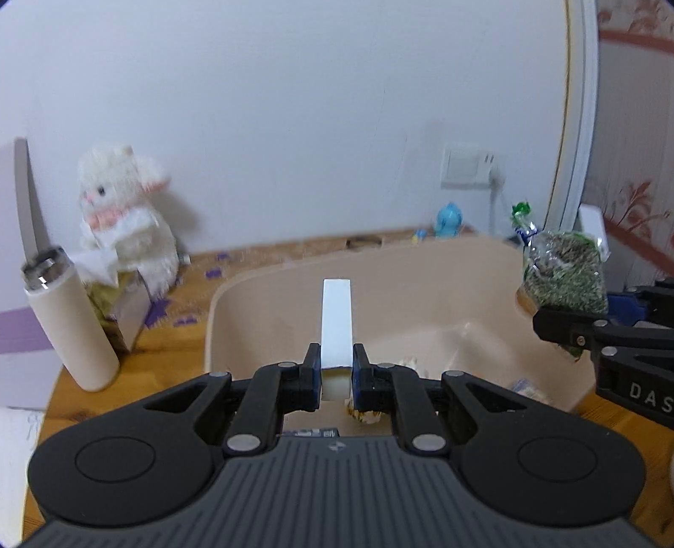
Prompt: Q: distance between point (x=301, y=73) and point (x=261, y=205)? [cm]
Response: 23.8 cm

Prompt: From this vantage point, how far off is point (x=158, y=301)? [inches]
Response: 16.3 in

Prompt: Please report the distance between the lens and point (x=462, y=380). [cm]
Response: 9.0 cm

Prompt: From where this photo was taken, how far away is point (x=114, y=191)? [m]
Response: 0.344 m

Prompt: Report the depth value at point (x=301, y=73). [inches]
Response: 17.0 in

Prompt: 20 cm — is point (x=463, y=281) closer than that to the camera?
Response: no

